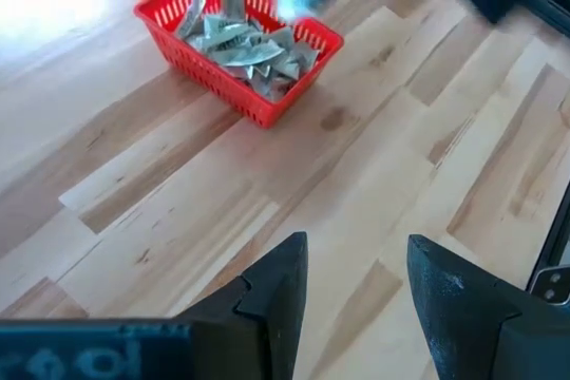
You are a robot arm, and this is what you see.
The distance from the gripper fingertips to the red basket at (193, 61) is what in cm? 26.1
